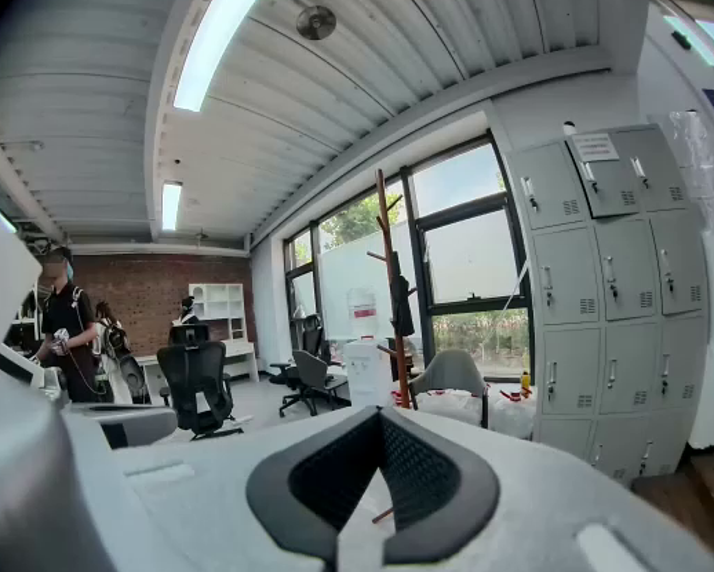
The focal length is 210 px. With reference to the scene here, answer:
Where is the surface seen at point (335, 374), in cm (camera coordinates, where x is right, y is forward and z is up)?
(-25.9, 224.4, -99.4)

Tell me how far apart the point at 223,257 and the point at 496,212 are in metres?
4.492

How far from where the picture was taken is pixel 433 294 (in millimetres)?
1850

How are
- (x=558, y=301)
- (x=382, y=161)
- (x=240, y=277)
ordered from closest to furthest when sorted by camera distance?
(x=558, y=301)
(x=382, y=161)
(x=240, y=277)

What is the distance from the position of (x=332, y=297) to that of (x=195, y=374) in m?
1.880

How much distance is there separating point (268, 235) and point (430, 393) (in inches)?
141.50

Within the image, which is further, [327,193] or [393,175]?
[327,193]

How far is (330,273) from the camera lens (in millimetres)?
2932

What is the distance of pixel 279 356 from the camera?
3.436m

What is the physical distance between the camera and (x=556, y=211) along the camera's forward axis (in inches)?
26.46

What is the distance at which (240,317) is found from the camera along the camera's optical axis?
380.9 centimetres

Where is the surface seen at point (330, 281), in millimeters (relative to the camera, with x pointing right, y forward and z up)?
(-378, 2933, 60)

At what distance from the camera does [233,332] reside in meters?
3.690

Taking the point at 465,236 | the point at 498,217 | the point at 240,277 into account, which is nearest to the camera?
the point at 498,217

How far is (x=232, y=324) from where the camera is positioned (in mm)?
3697

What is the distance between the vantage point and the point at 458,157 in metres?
1.695

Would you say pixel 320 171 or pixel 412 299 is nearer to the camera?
pixel 412 299

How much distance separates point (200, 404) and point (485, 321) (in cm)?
238.6

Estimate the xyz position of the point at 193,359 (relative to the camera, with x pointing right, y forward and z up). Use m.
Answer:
(-1.221, 1.304, -0.504)

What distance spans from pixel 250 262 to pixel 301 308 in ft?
5.701

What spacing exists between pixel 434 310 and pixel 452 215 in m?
0.872

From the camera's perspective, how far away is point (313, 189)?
2527mm
